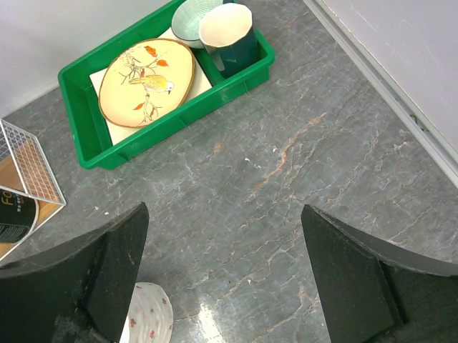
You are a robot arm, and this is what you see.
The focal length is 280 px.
Give the cup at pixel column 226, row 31's location relative to the fingertip point as (x, y, z) in cm; axes follow the camera with x right, y down, z forward.
=> [0.0, -22.9, 26.3]
